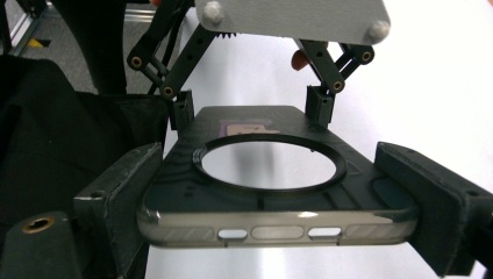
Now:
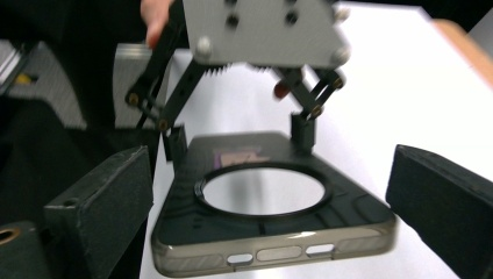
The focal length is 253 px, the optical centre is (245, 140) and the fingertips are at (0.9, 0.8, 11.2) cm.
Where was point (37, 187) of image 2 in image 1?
[48, 151]
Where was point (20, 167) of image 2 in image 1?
[30, 131]
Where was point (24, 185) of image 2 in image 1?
[35, 148]
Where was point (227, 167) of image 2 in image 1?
[232, 137]
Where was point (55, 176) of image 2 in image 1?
[65, 140]
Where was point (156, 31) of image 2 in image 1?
out of view
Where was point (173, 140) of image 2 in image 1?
[179, 106]
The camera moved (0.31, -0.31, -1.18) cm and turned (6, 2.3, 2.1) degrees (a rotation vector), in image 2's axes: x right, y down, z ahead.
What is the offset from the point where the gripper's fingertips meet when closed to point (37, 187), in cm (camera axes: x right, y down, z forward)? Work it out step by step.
In image 1: (48, 151)
Lens distortion: small
Without the rotation = (48, 151) rotated by (-6, -2.3, -2.1) degrees = (30, 186)
Parallax in x = 30 − 37 = -7 px, too small to triangulate
Estimated depth ≈ 22.3 cm
Right of the camera ≈ -18.5 cm
Down from the camera ≈ 4.2 cm
Offset = (right, down, depth) − fingertips = (-18.5, 4.2, 22.3) − (0.9, 0.8, 11.2) = (-19.4, 3.4, 11.1) cm
Between the fingers? no
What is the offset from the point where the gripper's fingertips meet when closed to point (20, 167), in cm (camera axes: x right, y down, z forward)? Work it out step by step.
In image 1: (30, 131)
Lens distortion: small
Without the rotation = (30, 131) rotated by (-6, -2.3, -2.1) degrees = (11, 166)
Parallax in x = 11 − 20 = -9 px, too small to triangulate
Estimated depth ≈ 22.3 cm
Right of the camera ≈ -20.0 cm
Down from the camera ≈ 2.5 cm
Offset = (right, down, depth) − fingertips = (-20.0, 2.5, 22.3) − (0.9, 0.8, 11.2) = (-20.9, 1.7, 11.1) cm
Between the fingers? no
